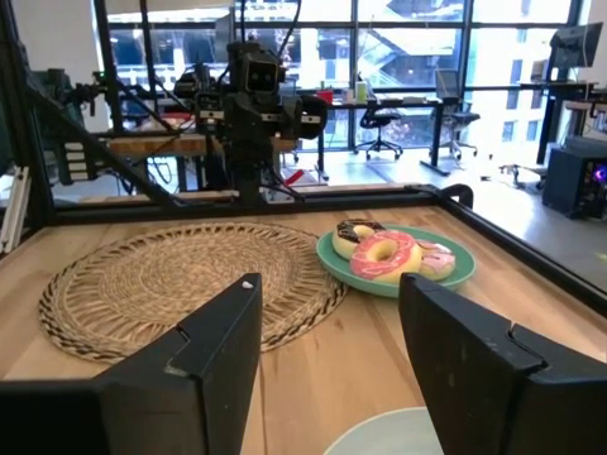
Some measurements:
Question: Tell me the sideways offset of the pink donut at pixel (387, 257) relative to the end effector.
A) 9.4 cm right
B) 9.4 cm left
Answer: A) 9.4 cm right

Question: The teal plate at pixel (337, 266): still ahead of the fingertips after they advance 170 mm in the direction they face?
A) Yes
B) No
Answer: A) Yes

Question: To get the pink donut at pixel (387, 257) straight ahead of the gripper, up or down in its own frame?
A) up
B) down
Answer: B) down

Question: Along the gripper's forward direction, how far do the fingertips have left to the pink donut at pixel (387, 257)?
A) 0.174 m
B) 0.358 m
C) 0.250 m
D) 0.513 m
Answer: B) 0.358 m

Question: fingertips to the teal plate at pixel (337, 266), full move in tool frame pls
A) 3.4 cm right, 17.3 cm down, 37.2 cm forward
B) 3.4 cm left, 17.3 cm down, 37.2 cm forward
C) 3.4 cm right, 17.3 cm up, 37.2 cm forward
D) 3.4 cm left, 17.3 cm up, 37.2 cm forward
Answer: A) 3.4 cm right, 17.3 cm down, 37.2 cm forward

